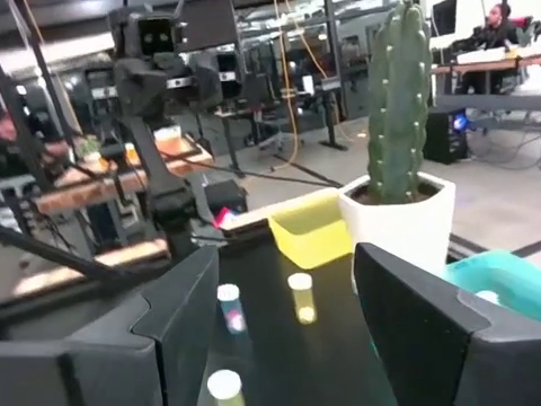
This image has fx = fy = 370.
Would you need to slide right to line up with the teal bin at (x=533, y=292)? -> Yep
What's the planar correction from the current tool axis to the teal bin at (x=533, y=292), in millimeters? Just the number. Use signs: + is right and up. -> (278, -169)
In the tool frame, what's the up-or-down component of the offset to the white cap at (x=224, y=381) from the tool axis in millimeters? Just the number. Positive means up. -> -210
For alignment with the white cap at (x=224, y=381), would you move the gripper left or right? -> left
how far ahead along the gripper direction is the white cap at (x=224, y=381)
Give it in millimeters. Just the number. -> 153
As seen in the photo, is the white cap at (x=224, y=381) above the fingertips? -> Nope
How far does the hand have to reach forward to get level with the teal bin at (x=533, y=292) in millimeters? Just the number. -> 229
